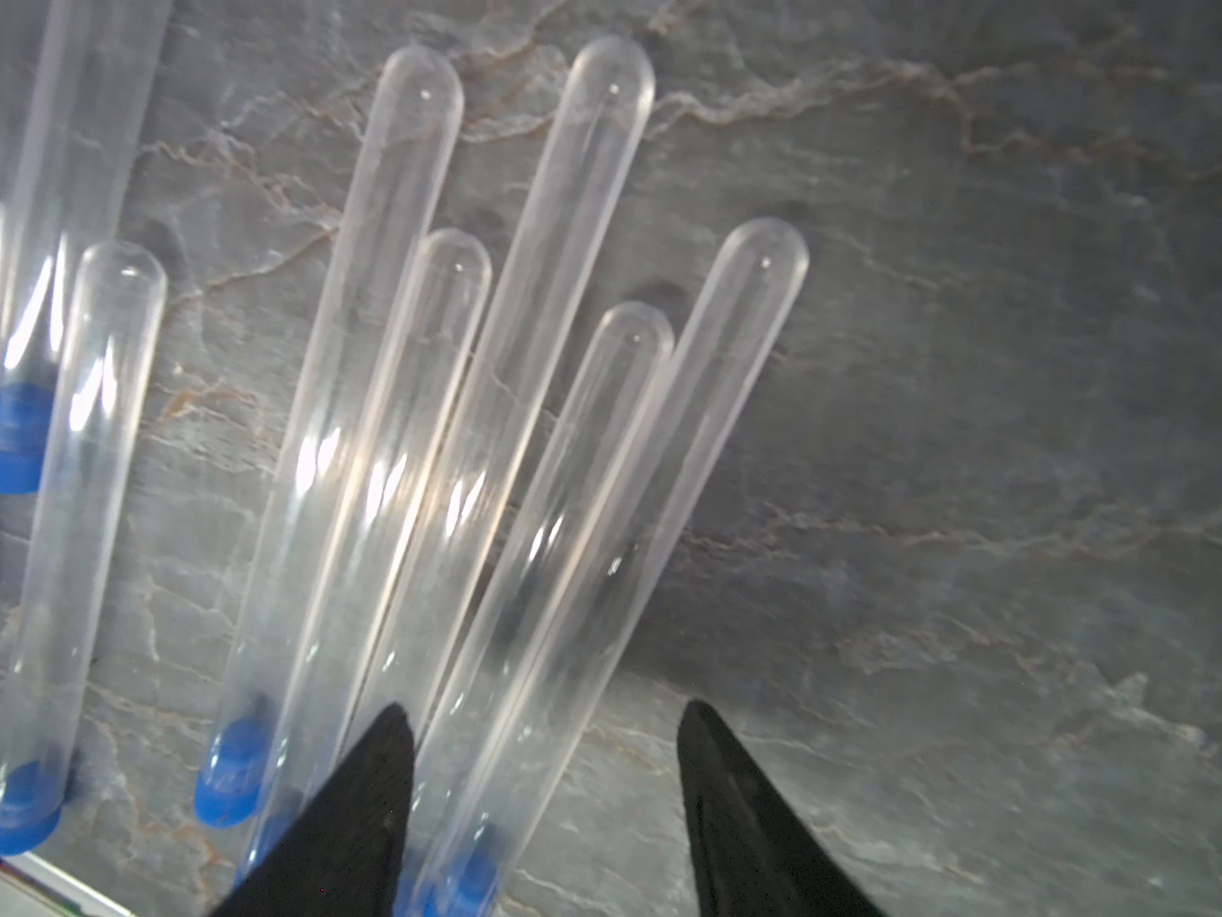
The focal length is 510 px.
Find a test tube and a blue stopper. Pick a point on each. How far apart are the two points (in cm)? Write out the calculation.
Test tube: pixel (113, 322), depth ~ 11.0 cm
Blue stopper: pixel (11, 434), depth ~ 11.0 cm
Offset in the image plane ~ 3.1 cm
Depth offset = 11.0 - 11.0 = 0.0 cm
Distance = sqrt(offset in the image plane**2 + depth offset**2) = sqrt(3.1**2 + 0.0**2) = 3.1 cm
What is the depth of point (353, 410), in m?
0.106
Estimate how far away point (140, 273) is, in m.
0.107
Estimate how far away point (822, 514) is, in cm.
9.6
